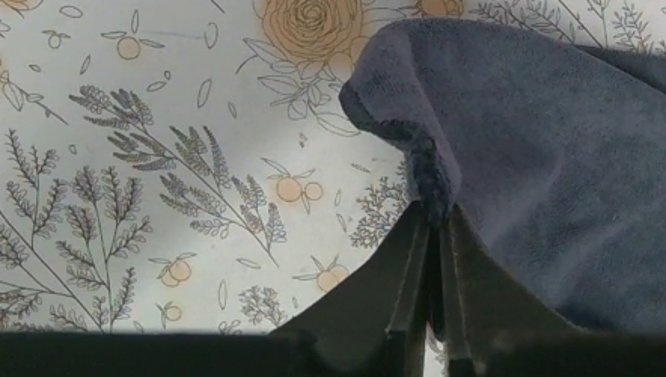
> Range to the spot at (83, 44)? Reply in plain English.
Judging by eye, the spot at (83, 44) is 281 mm from the camera.
> Estimate how far from the lens the spot at (315, 42) is. Reply in plain English.
The z-distance from the camera to the spot at (315, 42) is 282 mm.
> What's the camera depth reading for the spot at (226, 312)? Reply in plain English.
Along the camera's viewing axis, the spot at (226, 312) is 313 mm out.
> What's the camera's distance to the spot at (641, 151)? Reply in plain English.
The depth of the spot at (641, 151) is 278 mm.
> Between the spot at (400, 334) and the spot at (546, 240), what's closest to the camera? Reply in plain English.
Of the spot at (400, 334) and the spot at (546, 240), nearest the camera position is the spot at (400, 334).
> Taking 600 mm as the threshold, is the spot at (261, 278) beyond it from the camera? Return a boolean.
false
